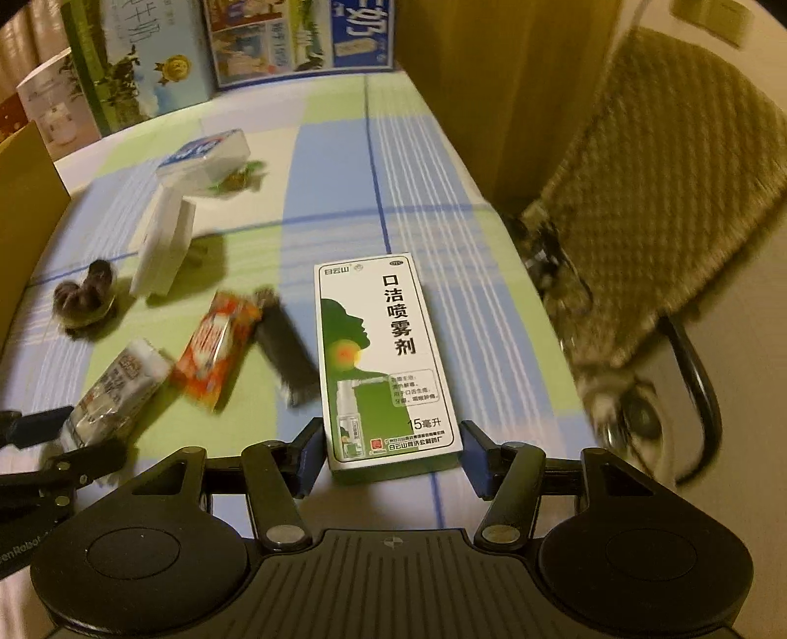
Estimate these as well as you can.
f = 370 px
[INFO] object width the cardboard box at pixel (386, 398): 4.9 cm
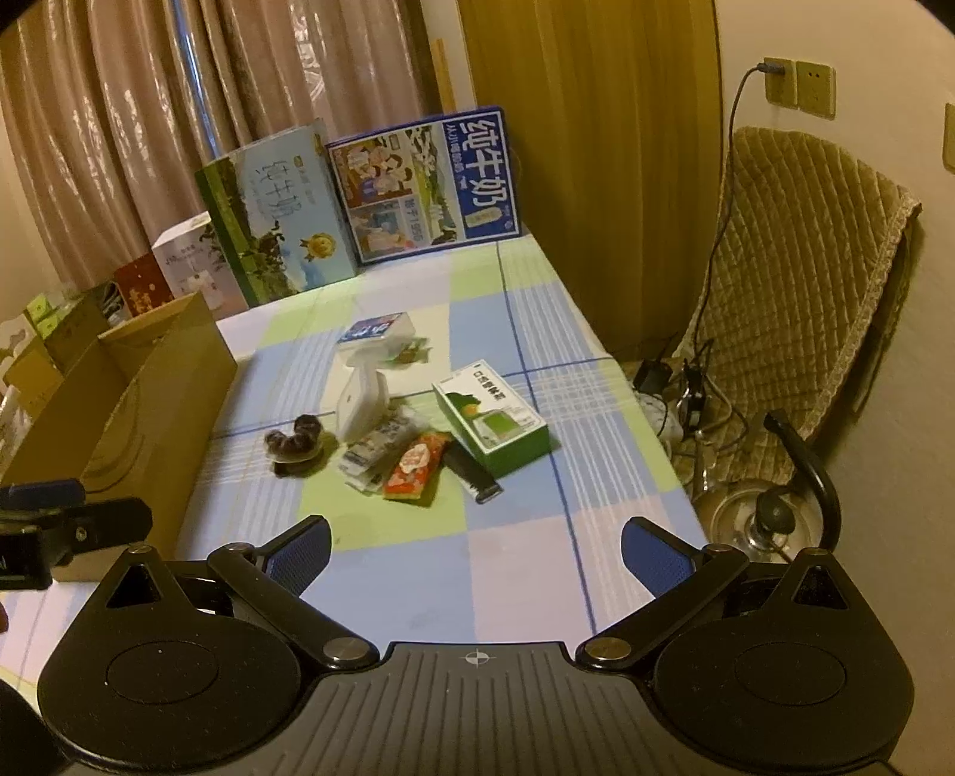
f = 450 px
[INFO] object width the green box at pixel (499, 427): 6.1 cm
